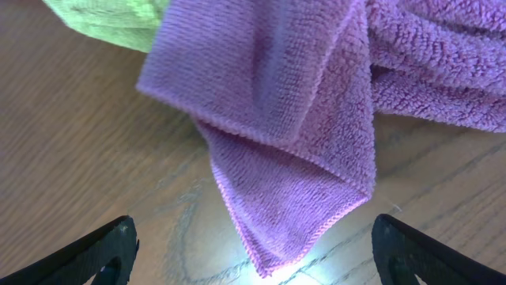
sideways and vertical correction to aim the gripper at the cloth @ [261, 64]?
Right 0.2 inches, up 2.3 inches

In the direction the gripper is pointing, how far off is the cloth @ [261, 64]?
~1.1 inches

